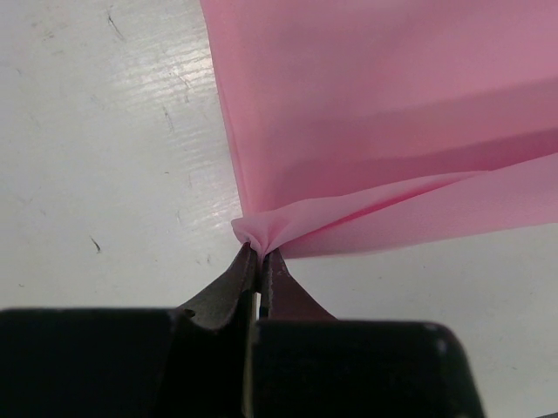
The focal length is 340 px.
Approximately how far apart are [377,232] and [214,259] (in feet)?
0.386

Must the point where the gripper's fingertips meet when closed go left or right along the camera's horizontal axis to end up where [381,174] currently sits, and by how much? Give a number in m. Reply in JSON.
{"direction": "right", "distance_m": 0.073}

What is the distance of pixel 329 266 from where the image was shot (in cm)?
25.6

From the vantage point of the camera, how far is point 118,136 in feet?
0.696

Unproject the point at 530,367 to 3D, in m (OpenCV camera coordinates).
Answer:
(0.229, 0.142, 0.306)

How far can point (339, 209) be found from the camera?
21.2 centimetres

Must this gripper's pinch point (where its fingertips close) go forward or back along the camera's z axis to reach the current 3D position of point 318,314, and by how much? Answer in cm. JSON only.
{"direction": "back", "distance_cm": 7.0}

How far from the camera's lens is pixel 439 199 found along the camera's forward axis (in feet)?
0.732

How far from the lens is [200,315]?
7.3 centimetres

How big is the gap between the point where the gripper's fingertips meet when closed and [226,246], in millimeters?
101

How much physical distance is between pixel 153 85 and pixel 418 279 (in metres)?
0.231

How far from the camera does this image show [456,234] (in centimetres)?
24.4

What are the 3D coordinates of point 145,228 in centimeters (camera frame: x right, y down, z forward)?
(-9.2, 1.2, 23.7)

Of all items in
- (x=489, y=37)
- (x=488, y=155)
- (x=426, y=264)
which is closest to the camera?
(x=489, y=37)

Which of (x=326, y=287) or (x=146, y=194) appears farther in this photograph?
(x=326, y=287)

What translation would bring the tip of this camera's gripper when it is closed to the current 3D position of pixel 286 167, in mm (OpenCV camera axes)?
(12, -46, 71)

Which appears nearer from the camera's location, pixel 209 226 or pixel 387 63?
pixel 387 63

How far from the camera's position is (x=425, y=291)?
268 millimetres

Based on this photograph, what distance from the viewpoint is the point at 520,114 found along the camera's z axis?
0.696ft

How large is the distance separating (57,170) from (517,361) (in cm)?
40.1

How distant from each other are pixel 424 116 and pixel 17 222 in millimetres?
280

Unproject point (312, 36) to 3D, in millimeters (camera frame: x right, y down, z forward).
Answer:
(20, -100, 194)

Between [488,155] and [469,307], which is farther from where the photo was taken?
[469,307]

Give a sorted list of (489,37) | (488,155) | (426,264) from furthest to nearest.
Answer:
(426,264) → (488,155) → (489,37)

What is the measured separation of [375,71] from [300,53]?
46 mm

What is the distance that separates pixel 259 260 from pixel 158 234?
141mm

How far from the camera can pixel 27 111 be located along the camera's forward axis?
20.4 centimetres
